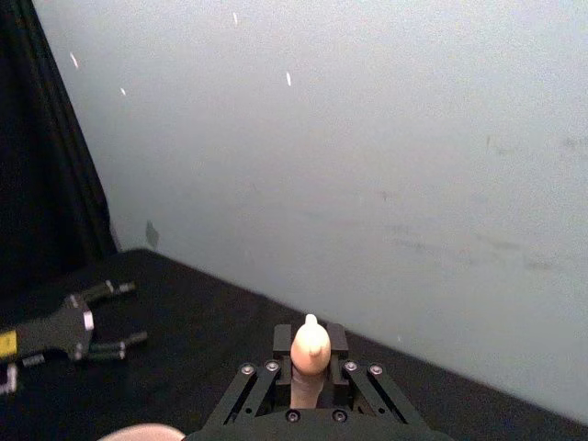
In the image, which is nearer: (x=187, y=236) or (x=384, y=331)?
(x=384, y=331)

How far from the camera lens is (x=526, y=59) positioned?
0.296 metres

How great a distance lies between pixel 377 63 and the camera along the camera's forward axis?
0.376 m

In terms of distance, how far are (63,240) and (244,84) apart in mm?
713

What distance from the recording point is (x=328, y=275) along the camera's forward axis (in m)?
0.532

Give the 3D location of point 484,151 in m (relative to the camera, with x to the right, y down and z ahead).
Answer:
(0.183, -0.066, 0.341)

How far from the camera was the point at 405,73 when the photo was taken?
14.22 inches

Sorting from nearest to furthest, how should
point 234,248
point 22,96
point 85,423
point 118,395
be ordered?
point 85,423, point 118,395, point 234,248, point 22,96

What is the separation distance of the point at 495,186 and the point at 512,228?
4.4cm

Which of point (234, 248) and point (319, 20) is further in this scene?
point (234, 248)

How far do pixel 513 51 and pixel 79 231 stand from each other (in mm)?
968

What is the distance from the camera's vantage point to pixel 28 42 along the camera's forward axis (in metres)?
0.810

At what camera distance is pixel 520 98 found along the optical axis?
0.308 meters

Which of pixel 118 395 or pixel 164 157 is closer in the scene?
pixel 118 395

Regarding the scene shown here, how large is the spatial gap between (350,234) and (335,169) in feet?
0.292

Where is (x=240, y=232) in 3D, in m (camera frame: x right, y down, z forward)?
(-0.091, 0.021, 0.632)

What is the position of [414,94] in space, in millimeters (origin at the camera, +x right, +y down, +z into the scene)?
(123, -128, 363)

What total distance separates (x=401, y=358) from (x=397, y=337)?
0.102 ft

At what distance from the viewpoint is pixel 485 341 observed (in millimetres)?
409

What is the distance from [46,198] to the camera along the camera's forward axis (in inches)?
34.89

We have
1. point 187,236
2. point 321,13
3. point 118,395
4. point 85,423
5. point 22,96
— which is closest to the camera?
point 321,13

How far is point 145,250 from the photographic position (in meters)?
0.878

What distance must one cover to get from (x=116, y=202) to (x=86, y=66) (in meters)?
0.322
